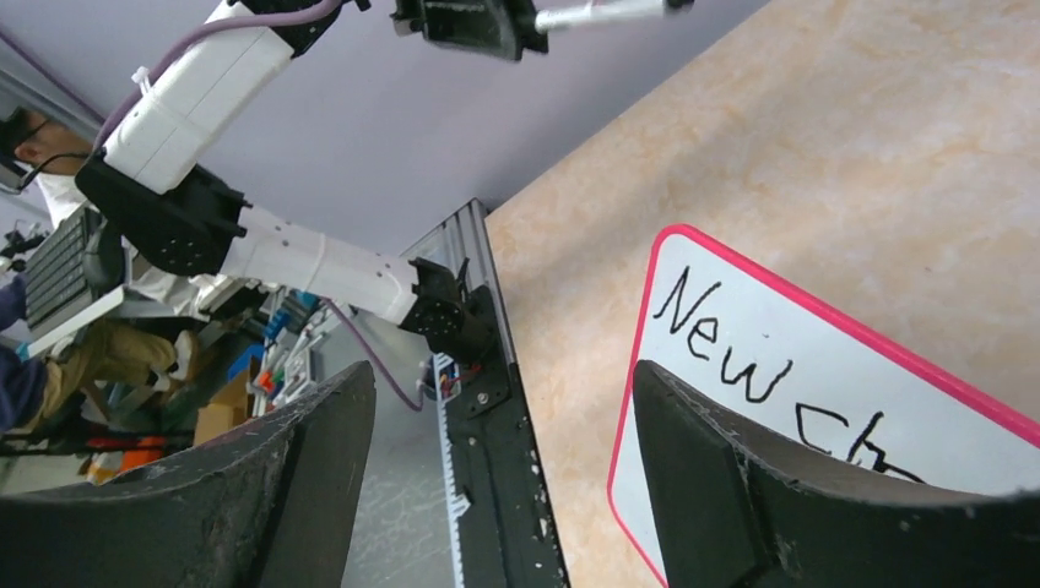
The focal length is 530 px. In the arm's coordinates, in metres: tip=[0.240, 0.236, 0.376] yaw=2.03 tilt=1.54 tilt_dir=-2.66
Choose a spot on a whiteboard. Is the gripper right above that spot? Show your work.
Whiteboard: at (752, 342)
Going straight down, the gripper lands at: (795, 578)
Error right in the picture: about 0.046 m (measured parallel to the ground, though from here the point appears left of the landing spot)
Error up in the picture: about 0.081 m
Picture right, in the arm's axes = (cos(yaw), sin(yaw)) = (cos(2.03), sin(2.03)) = (-0.443, 0.896)
Picture up, in the arm's axes = (-sin(yaw), cos(yaw)) = (-0.896, -0.443)
Move = error right * picture right + error up * picture up = 0.046 * (-0.443, 0.896) + 0.081 * (-0.896, -0.443) = (-0.093, 0.005) m
Goal = tip + move = (0.240, 0.236) + (-0.093, 0.005) = (0.147, 0.241) m
Distance to move = sqrt((-0.093)^2 + 0.005^2) = 0.093 m
Lined up (within 0.02 m)? 0.093 >= 0.02, so no
